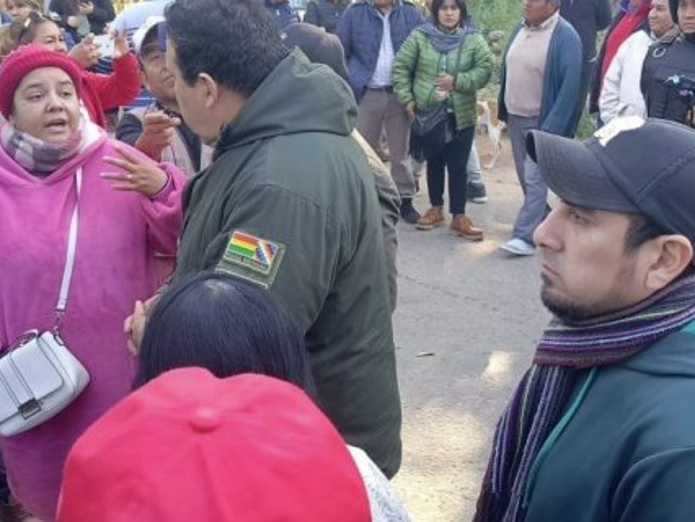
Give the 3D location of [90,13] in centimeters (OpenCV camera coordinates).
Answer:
(-263, -253, 1029)

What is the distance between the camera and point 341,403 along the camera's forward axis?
2632 mm

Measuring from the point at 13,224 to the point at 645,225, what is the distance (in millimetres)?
1846

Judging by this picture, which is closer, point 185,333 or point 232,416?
point 232,416

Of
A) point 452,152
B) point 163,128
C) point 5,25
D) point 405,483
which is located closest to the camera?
point 163,128

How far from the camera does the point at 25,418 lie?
2.77 metres

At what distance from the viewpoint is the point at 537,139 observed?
1804 mm

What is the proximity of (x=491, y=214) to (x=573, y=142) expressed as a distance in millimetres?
6967

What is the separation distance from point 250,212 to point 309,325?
0.33 m

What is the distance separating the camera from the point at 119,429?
41.9 inches

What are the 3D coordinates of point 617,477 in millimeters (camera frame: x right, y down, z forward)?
(419, 335, 1572)

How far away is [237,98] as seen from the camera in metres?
2.46

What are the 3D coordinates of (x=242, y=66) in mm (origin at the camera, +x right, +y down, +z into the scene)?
(-254, -470, 2426)

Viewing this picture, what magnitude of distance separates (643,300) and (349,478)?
80 cm

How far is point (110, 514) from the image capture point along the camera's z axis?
1.01 m

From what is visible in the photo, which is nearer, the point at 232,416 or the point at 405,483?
the point at 232,416

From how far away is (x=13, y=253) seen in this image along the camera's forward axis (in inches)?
111

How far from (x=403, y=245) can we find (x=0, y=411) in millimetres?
5260

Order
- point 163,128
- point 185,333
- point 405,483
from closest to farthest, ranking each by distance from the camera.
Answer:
1. point 185,333
2. point 163,128
3. point 405,483

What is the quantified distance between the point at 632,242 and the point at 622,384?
236 mm

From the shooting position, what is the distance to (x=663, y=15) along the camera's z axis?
6.19 metres

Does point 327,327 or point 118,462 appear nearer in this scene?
point 118,462

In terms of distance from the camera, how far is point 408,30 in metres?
8.25
